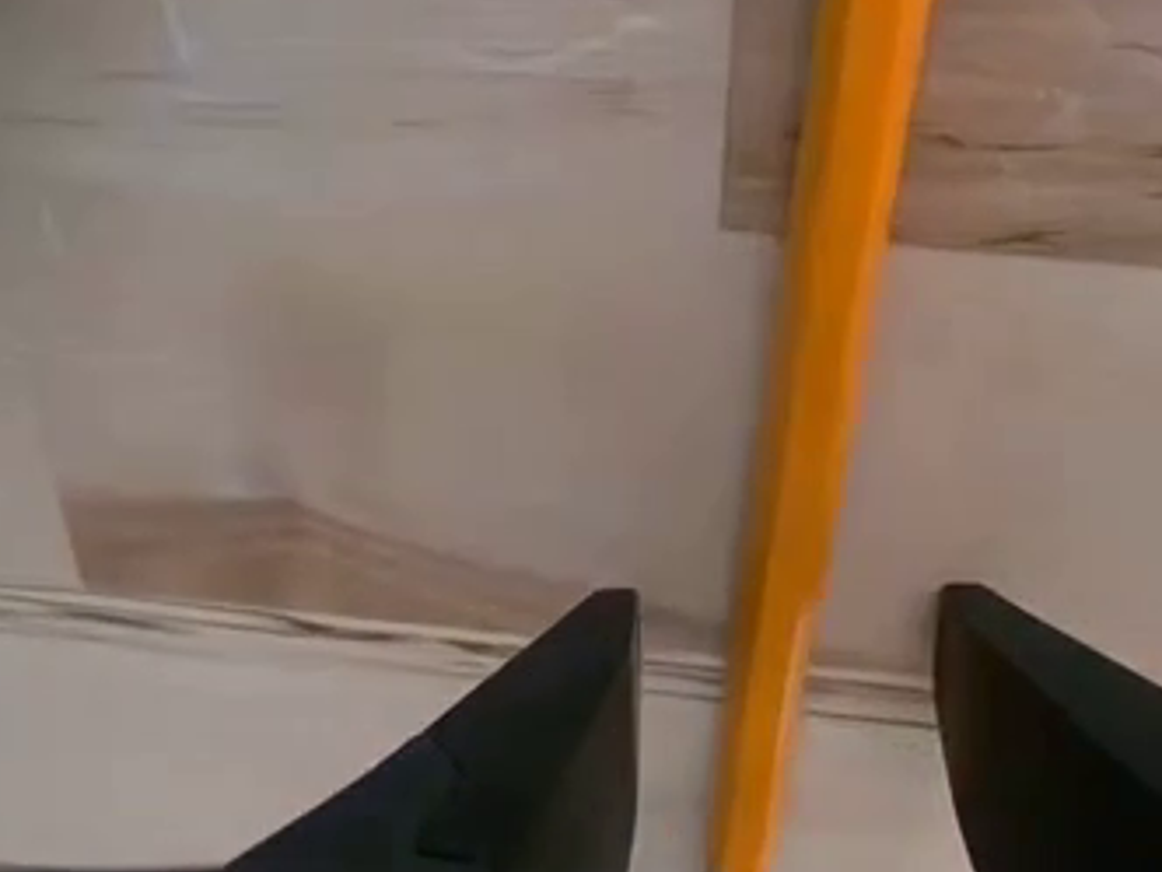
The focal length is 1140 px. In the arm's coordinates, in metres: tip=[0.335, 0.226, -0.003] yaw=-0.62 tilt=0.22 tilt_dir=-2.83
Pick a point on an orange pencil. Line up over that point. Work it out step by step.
Orange pencil: at (817, 450)
Going straight down, the gripper lands at: (804, 632)
Offset right in the picture ≈ 0.001 m
Offset up in the picture ≈ 0.021 m
Picture right, in the arm's axes = (cos(yaw), sin(yaw)) = (cos(-0.62), sin(-0.62)) = (0.814, -0.581)
Picture up, in the arm's axes = (-sin(yaw), cos(yaw)) = (0.581, 0.814)
Move = offset right × picture right + offset up × picture up = 0.001 × (0.814, -0.581) + 0.021 × (0.581, 0.814) = (0.013, 0.017) m
Target = tip + move = (0.335, 0.226) + (0.013, 0.017) = (0.348, 0.243) m
Distance to move = √(0.013² + 0.017²) = 0.021 m
Lined up to begin with (within 0.02 m)? 0.021 ≥ 0.02, so no
